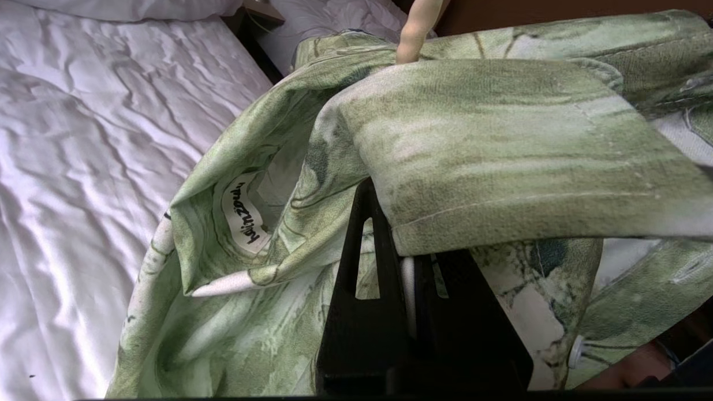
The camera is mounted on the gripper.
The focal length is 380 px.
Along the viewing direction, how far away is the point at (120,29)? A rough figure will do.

about 77 centimeters

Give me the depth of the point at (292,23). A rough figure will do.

about 157 centimeters

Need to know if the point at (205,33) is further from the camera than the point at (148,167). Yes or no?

yes

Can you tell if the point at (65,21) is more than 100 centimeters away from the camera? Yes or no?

no

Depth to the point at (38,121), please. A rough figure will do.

about 50 centimeters

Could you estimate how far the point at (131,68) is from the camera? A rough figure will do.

about 70 centimeters

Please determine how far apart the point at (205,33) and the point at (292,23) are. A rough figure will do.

about 69 centimeters

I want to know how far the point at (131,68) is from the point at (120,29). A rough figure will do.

about 14 centimeters

